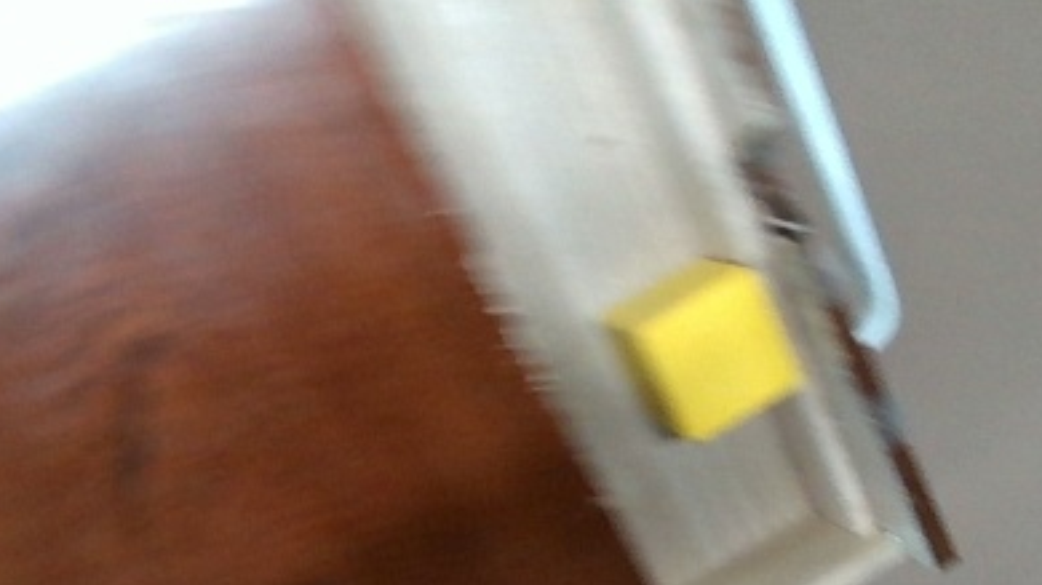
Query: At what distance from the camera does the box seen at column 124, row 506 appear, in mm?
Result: The depth is 310 millimetres.
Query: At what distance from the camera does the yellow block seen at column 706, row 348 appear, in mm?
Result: The depth is 385 millimetres.
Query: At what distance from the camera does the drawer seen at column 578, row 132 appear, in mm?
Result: The depth is 390 millimetres.
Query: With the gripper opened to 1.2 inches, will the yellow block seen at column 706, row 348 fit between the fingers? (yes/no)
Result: No.
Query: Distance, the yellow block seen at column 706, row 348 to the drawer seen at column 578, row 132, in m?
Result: Close to 0.09 metres.
